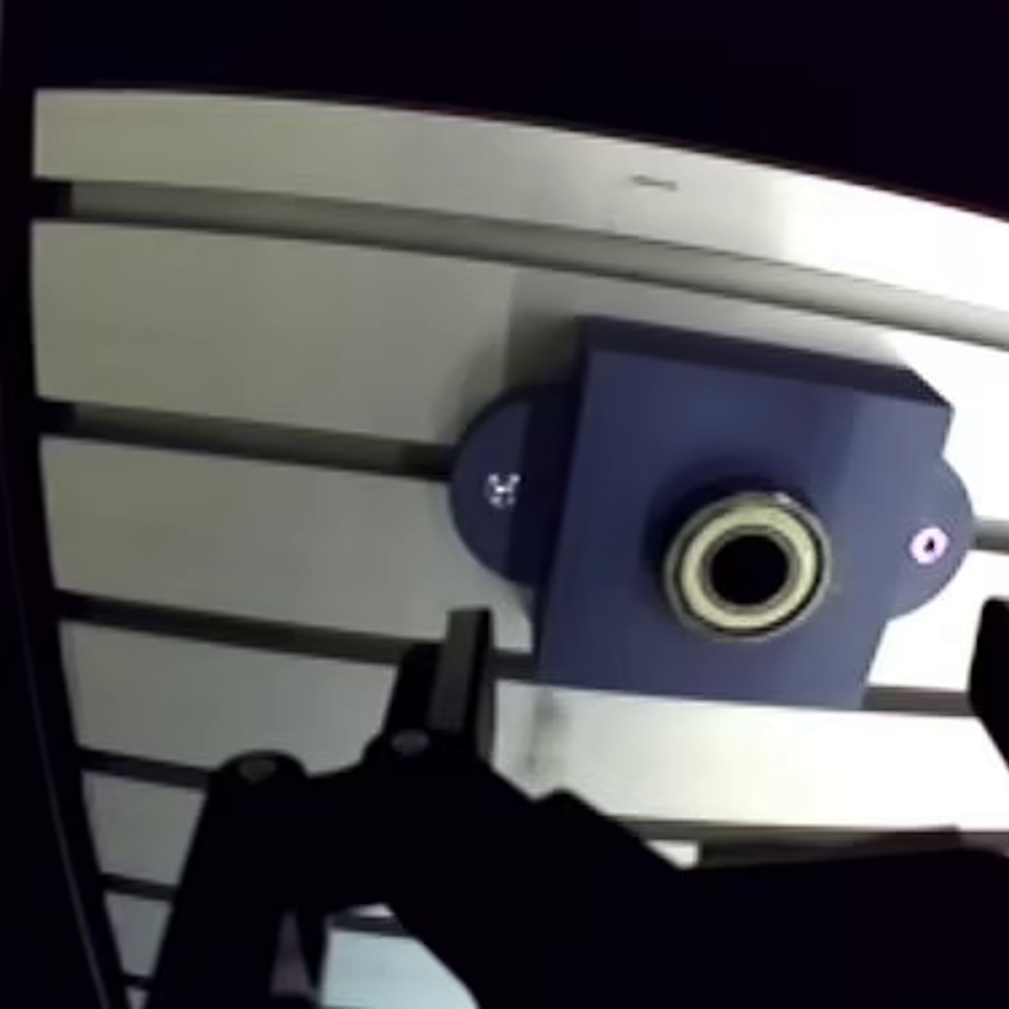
[request] please estimate depth for the dark blue flanged housing
[reply] 19.8 centimeters
[request] The dark blue flanged housing: how wide?
[reply] 7.7 centimeters
[request] depth from camera for the silvery bearing
[reply] 20.4 centimeters
